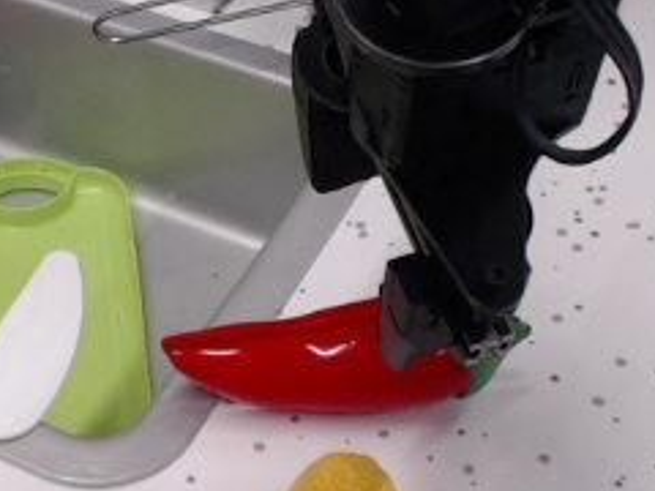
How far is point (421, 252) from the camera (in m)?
0.368
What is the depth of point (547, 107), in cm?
35.3
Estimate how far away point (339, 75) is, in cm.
39.3
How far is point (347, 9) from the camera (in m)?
0.323
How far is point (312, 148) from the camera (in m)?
0.417
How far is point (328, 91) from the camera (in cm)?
39.4
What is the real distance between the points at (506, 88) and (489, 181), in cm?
2.3
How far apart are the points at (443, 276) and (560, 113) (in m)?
0.043
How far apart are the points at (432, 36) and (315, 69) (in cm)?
7.9
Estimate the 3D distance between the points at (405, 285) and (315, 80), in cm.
5.9
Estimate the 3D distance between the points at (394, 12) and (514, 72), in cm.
3.2
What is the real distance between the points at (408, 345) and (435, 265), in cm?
2.4
